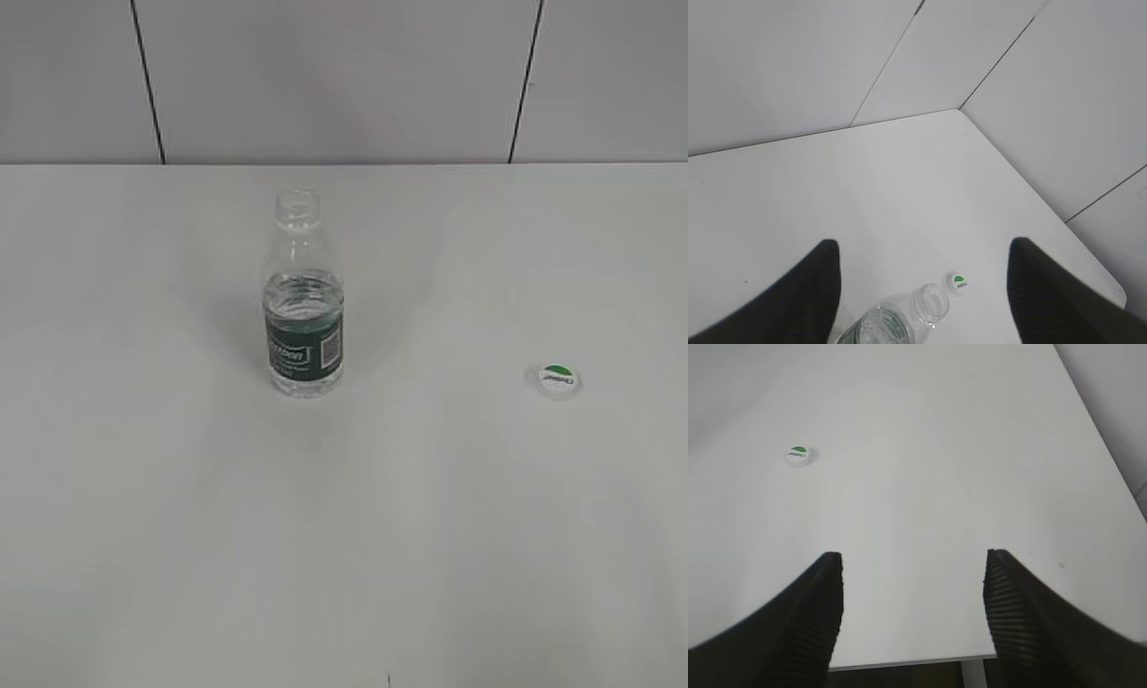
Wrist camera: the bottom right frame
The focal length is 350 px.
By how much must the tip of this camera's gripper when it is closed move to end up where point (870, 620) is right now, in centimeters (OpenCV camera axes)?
(-4.7, 8.9, 22.0)

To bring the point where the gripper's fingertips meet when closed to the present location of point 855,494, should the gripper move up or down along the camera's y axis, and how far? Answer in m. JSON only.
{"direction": "up", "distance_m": 0.035}

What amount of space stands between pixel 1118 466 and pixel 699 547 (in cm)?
54.9

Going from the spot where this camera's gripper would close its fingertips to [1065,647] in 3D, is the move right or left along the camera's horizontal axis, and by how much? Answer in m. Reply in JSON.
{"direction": "right", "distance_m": 0.029}

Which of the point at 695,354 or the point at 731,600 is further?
the point at 695,354

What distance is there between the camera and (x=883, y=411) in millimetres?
526

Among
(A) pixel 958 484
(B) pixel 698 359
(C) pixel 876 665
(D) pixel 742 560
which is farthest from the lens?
(B) pixel 698 359

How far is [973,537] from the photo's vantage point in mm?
399

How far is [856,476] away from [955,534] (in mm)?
149

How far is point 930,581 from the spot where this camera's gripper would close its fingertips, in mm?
251

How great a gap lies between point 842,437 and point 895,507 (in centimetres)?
14.1

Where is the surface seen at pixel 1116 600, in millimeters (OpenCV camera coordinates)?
(199, 99, 359)

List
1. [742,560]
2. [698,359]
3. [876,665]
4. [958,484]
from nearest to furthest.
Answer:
1. [876,665]
2. [742,560]
3. [958,484]
4. [698,359]

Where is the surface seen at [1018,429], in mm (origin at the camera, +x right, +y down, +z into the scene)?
(143, -107, 510)

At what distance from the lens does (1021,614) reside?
0.087 metres

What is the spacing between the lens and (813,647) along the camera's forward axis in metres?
0.089

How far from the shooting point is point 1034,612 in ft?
0.264

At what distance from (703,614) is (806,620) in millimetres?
328

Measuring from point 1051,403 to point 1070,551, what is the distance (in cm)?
26.3

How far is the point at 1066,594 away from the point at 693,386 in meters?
0.597

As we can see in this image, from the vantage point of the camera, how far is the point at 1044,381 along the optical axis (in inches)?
22.98

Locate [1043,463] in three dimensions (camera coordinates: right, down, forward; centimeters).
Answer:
(16.5, -5.2, 47.1)

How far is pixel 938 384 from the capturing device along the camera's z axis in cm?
56.8

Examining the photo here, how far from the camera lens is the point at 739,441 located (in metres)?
0.485

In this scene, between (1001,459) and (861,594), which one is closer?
(861,594)

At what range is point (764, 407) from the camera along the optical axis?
52.5 cm
